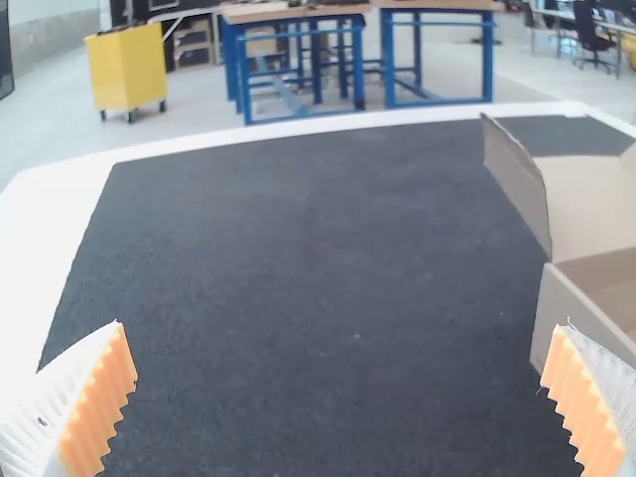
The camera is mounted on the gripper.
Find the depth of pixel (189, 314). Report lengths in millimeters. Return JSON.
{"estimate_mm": 481}

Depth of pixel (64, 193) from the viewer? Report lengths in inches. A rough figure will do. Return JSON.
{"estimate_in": 31}

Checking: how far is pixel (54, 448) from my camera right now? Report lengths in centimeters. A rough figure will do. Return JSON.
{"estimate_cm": 8}

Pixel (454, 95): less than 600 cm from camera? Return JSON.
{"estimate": true}

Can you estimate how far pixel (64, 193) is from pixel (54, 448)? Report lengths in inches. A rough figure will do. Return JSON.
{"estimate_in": 33}

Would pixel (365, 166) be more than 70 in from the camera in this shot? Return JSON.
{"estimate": false}

